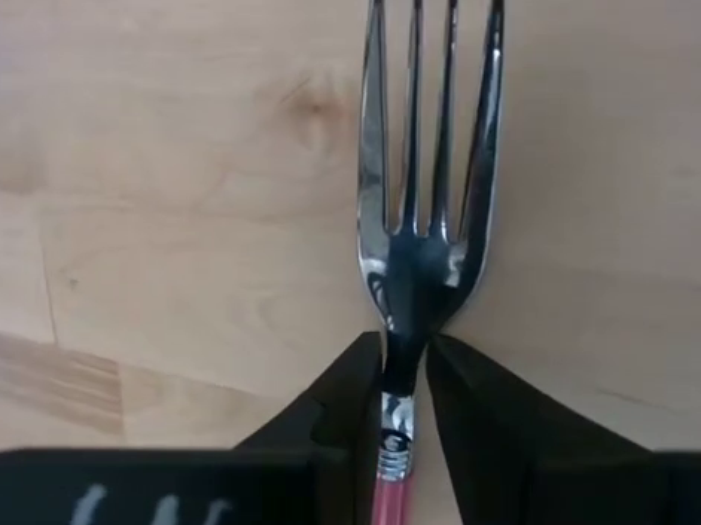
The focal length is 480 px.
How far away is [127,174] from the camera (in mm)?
115

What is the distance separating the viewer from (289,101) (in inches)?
3.96

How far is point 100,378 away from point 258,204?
7.4 centimetres

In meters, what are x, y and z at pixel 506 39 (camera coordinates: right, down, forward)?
(0.028, -0.040, 0.087)

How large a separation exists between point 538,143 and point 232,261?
71 millimetres

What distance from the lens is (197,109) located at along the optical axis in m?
0.106

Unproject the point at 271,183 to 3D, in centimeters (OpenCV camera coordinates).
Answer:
(-1.7, -1.7, 10.7)

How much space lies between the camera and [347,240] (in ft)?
0.340

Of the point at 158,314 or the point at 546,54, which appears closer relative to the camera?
the point at 546,54

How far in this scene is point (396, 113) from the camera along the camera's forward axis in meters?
0.093

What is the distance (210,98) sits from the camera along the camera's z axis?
0.105 m

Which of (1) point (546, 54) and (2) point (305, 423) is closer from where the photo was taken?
(2) point (305, 423)

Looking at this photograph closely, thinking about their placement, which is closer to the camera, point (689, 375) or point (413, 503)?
point (689, 375)

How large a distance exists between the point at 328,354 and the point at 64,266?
0.075m

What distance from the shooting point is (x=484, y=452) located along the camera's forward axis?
0.074 m

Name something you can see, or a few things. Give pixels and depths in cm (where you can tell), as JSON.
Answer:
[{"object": "fork", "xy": [420, 277], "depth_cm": 9.5}, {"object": "pink handle", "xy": [392, 495]}]

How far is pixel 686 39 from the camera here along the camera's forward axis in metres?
0.080

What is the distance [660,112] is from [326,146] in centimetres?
6.2
